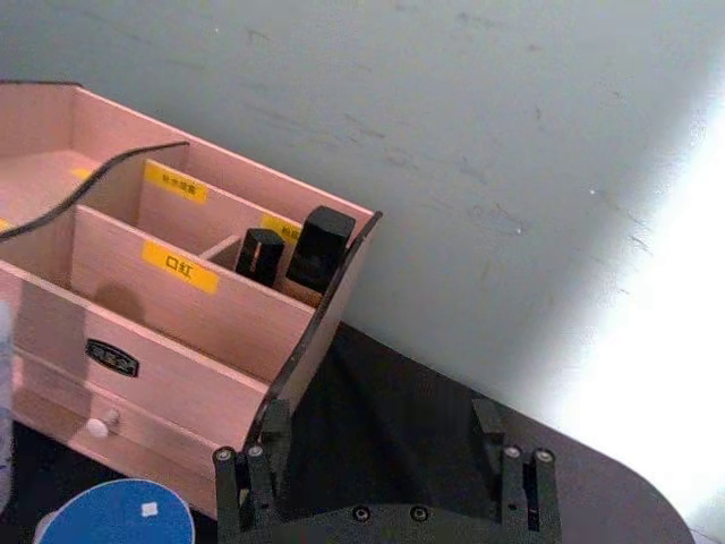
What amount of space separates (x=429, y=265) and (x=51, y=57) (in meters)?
0.443

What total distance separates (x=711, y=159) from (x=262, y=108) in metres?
0.365

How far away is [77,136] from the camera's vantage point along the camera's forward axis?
1.236 ft

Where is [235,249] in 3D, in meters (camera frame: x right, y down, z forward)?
(-0.087, -0.016, 0.311)

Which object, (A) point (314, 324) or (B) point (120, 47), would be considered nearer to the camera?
(A) point (314, 324)

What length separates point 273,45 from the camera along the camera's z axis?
0.387 m

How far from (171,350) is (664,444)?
0.440 metres

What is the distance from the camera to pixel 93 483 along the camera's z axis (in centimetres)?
23.5

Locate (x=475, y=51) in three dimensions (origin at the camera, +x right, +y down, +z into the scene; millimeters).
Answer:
(89, -171, 343)

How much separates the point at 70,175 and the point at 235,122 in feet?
0.487

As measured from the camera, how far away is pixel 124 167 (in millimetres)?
292

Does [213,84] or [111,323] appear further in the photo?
[213,84]

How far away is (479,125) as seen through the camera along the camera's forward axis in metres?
0.361

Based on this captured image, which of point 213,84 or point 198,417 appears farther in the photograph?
point 213,84

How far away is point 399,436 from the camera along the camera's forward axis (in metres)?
0.333

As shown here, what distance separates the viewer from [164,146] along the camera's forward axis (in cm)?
32.7

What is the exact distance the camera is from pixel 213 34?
39.9 centimetres
